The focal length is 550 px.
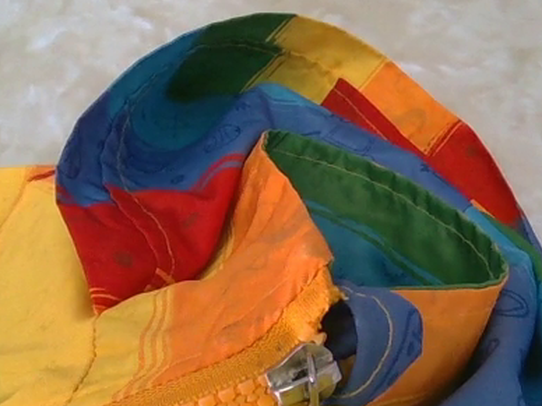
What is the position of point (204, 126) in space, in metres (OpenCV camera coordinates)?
(-0.032, -0.037, 0.274)

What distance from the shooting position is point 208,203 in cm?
25.3

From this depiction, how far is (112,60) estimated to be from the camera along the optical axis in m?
0.36

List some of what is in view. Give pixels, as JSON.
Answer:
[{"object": "hood", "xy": [284, 168]}]

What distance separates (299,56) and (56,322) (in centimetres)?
18.0

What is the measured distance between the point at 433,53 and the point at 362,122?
0.223ft

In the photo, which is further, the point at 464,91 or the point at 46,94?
the point at 46,94

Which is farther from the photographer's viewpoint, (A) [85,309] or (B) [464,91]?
(B) [464,91]

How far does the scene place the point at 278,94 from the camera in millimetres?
280

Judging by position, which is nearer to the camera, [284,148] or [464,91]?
[284,148]

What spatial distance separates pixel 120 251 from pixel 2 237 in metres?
0.10

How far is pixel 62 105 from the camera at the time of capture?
1.162ft

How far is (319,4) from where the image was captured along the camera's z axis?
342 millimetres

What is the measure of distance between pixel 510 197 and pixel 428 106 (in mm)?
66

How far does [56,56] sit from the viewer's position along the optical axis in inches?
14.70

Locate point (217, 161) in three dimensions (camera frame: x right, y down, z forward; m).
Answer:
(-0.025, -0.019, 0.261)

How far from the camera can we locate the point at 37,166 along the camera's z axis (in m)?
0.33

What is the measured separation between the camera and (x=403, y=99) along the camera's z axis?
0.942ft
